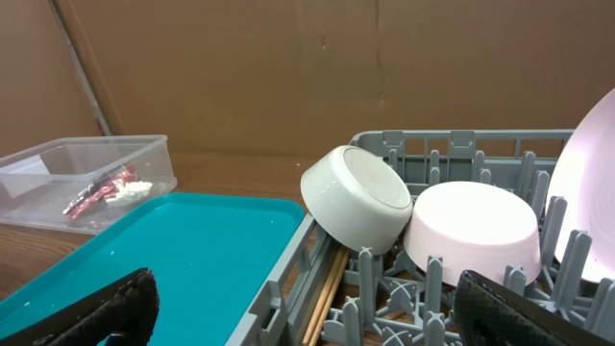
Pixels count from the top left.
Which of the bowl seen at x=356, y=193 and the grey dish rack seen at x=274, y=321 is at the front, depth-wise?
grey dish rack
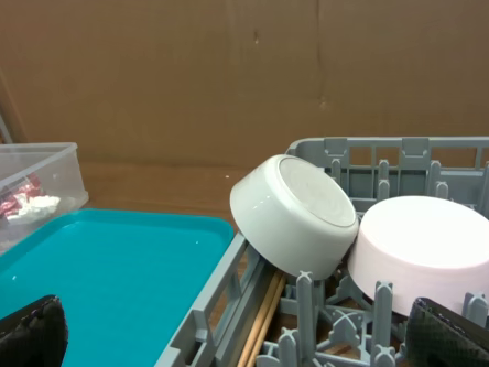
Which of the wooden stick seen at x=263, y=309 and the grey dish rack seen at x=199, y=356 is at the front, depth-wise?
grey dish rack
